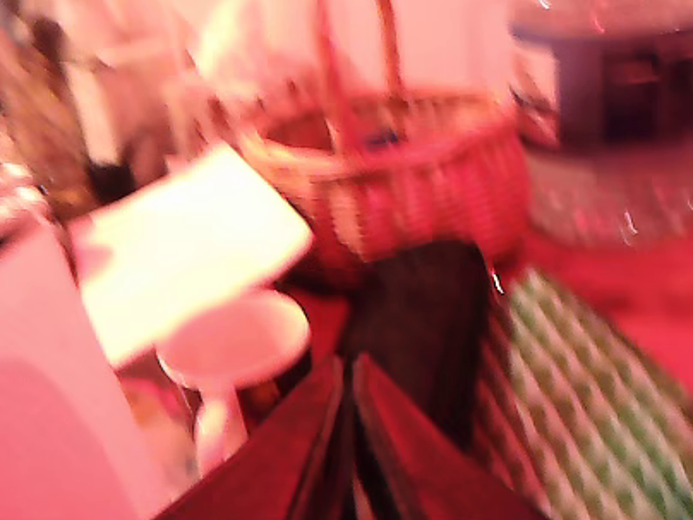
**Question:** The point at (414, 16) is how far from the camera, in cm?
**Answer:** Roughly 70 centimeters.

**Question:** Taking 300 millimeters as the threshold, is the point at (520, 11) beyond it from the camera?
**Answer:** Yes.

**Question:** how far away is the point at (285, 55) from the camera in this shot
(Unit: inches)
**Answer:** I'd say 30 inches.

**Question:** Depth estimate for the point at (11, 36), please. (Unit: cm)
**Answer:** It's 76 centimeters away.

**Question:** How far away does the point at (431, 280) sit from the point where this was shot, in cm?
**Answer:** Somewhere near 48 centimeters.

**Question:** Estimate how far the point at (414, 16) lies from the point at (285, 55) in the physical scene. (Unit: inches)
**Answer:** approx 5 inches

